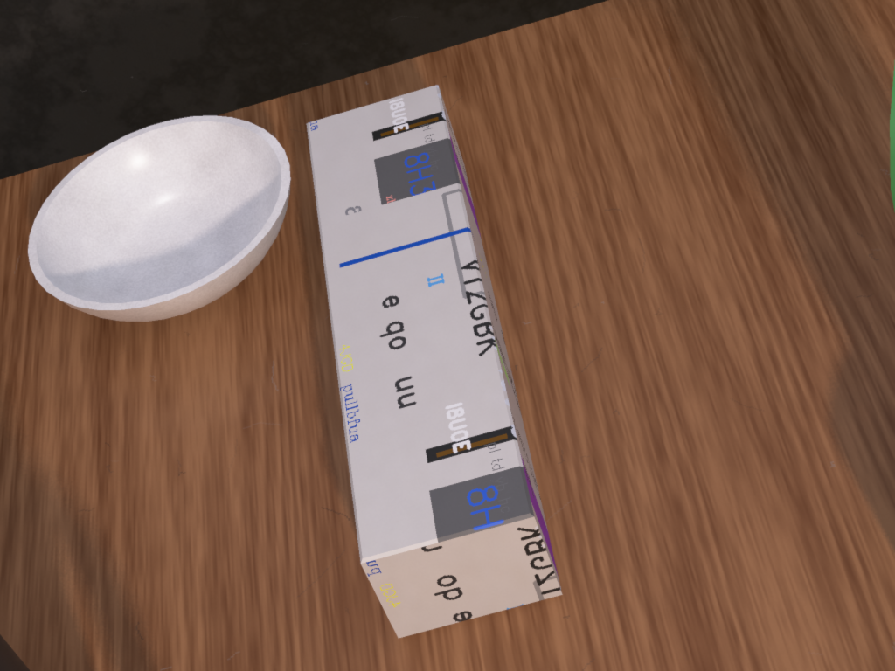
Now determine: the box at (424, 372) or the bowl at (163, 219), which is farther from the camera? The bowl.
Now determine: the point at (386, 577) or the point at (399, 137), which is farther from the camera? The point at (399, 137).
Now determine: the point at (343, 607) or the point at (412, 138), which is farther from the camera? The point at (412, 138).
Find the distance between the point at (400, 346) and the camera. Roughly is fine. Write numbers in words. Forty-five centimetres.
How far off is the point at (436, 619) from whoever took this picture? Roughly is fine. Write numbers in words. Forty-three centimetres.
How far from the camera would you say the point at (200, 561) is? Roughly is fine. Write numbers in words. Forty-seven centimetres.
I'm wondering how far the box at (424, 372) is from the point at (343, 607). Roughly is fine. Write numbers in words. Seven centimetres.
